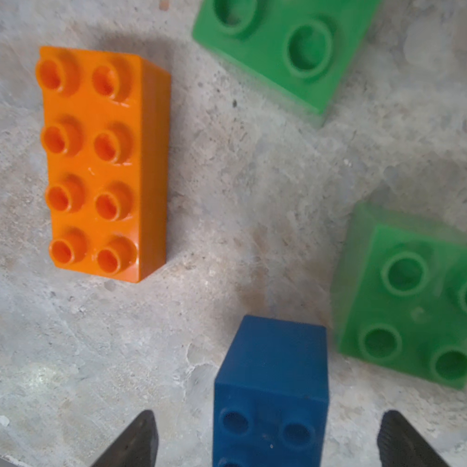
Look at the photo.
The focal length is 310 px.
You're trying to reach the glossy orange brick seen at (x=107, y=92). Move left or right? left
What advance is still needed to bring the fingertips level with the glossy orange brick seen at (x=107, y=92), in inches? 1.3 inches
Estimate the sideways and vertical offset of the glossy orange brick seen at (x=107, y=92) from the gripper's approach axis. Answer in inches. 1.8 inches to the left, 3.3 inches up
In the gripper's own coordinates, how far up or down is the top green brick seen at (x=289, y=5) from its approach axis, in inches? 3.9 inches up
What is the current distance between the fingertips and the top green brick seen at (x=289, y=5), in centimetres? 10.0 centimetres
